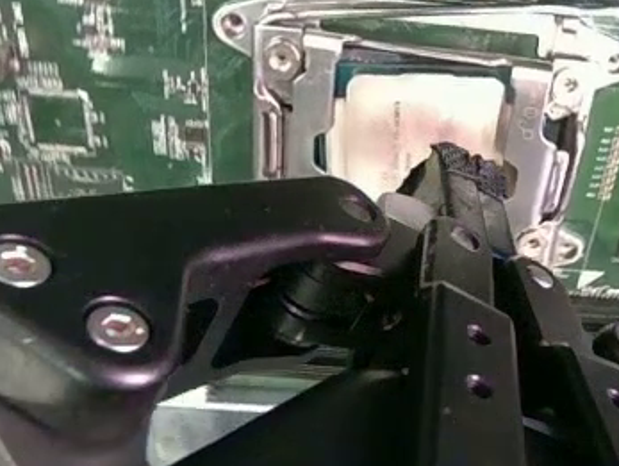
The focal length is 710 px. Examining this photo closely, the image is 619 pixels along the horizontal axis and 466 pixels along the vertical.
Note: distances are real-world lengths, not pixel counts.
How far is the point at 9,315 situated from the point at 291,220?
0.139 ft

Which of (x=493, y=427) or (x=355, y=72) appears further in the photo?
(x=355, y=72)

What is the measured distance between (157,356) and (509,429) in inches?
1.48

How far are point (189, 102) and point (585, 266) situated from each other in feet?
0.391

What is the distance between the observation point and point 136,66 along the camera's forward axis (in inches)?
7.12

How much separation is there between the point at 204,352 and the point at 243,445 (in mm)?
31

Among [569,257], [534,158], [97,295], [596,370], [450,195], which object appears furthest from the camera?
[569,257]

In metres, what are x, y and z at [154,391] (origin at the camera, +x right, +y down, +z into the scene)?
(-0.015, 0.015, 0.070)

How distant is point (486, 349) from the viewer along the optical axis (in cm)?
8.7

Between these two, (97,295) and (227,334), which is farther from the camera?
(227,334)

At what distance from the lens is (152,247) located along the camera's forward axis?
8.4 centimetres

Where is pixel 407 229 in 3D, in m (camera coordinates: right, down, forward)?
(0.017, -0.001, 0.125)

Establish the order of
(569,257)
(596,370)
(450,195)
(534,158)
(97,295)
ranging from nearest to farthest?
1. (97,295)
2. (596,370)
3. (450,195)
4. (534,158)
5. (569,257)

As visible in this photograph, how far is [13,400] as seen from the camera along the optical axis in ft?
0.228

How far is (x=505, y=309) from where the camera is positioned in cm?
11.6

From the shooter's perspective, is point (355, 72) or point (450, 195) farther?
point (355, 72)

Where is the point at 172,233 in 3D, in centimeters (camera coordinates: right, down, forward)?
(-1.6, 0.0, 8.7)

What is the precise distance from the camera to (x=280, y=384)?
0.231 metres

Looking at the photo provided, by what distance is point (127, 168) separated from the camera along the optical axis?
197 millimetres

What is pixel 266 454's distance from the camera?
7.0cm

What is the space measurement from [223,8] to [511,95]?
71 mm

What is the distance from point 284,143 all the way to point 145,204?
9.6cm

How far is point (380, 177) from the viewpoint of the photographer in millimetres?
181
